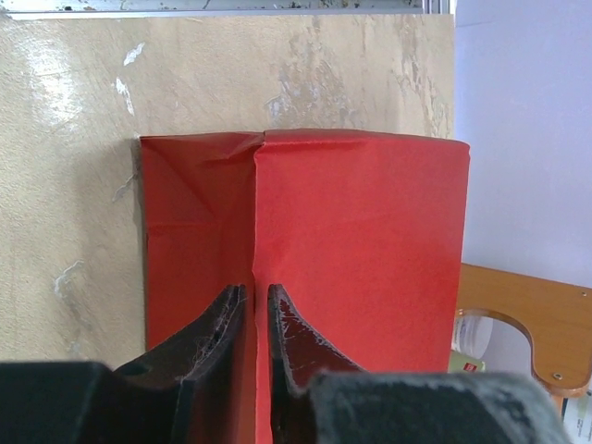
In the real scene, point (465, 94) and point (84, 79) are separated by 46.6 centimetres, point to point.
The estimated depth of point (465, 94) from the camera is 50.9 centimetres.
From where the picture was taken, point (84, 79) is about 16.9 centimetres away.
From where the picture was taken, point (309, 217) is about 17.1 centimetres away.
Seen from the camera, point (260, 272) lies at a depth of 15.3 centimetres.
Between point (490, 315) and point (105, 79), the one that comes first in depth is point (105, 79).
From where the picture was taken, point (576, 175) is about 46.6 centimetres away.
